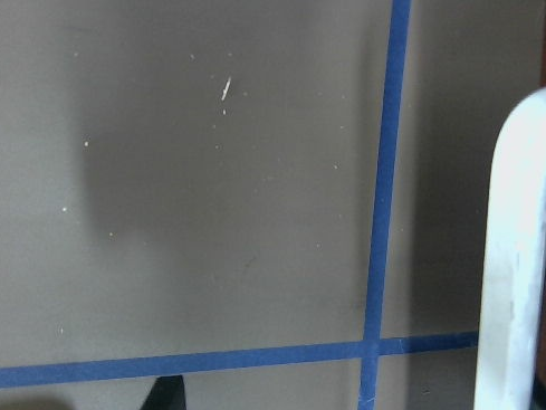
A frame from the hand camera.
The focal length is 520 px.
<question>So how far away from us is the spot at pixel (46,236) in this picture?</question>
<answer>236 millimeters</answer>
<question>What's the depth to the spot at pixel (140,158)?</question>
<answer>238 millimeters</answer>
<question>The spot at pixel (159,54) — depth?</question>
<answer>231 millimeters</answer>
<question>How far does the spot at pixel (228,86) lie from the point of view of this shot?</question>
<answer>241 millimeters</answer>
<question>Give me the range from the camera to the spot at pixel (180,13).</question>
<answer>230 millimeters</answer>
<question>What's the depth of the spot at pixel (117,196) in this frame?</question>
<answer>239 millimeters</answer>
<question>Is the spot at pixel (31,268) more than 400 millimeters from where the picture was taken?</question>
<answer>Nope</answer>
